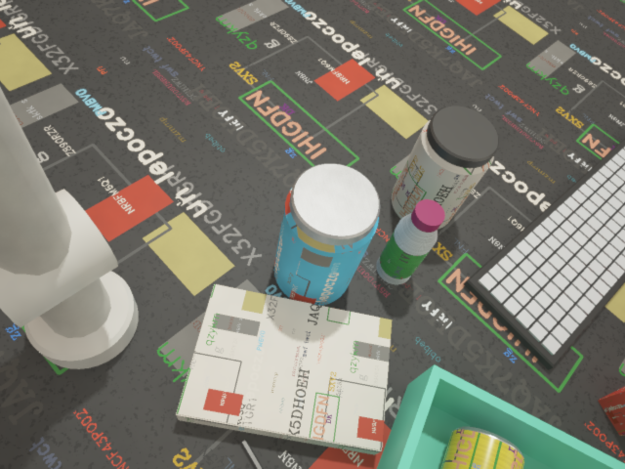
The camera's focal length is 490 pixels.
Check if the bottle at (x=410, y=242) is closer to camera than the jar at (x=324, y=233). (Y/N)
N.
Please report the distance between the lens and the book at (x=289, y=371). In cm, please.
Roughly 46.4 centimeters.
Find the distance between the spot at (x=119, y=452) and the camera. In cm, please.
Roughly 43.4 centimeters.
Estimate how far from the lens the spot at (x=208, y=377) is. In cm, please.
Roughly 45.1 centimeters.
Estimate the camera's range to the spot at (x=563, y=244). In cm, please.
Roughly 60.4 centimeters.
Estimate how far the book at (x=289, y=371) lies from the jar at (x=324, y=233) in the physical scene. In cm, please.
Roughly 14.8 centimeters.
please estimate depth for the spot at (x=117, y=202)
In cm, please.
Roughly 55.8 centimeters.
Would the spot at (x=549, y=280) be farther from the viewpoint than the spot at (x=191, y=392)? (Y/N)
Y.
